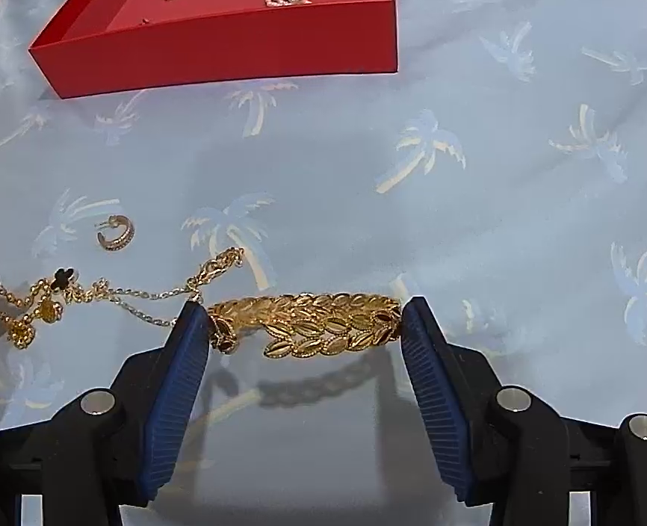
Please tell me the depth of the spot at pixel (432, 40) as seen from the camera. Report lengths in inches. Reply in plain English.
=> The depth of the spot at pixel (432, 40) is 10.0 in.
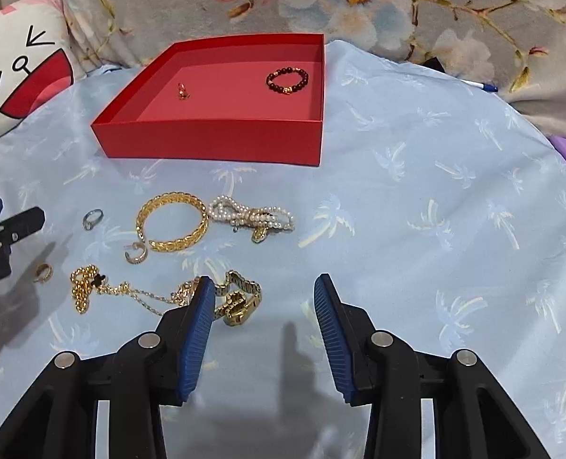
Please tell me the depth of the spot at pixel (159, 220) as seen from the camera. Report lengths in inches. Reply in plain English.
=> The depth of the spot at pixel (159, 220) is 8.7 in.
